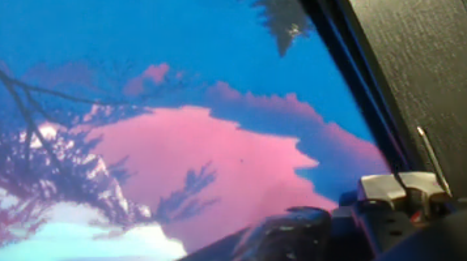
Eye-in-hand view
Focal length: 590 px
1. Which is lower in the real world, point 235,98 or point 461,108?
point 235,98
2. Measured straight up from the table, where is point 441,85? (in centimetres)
5.7 cm
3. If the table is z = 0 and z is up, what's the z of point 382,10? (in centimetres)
6.0 cm
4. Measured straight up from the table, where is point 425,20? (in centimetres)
5.9 cm
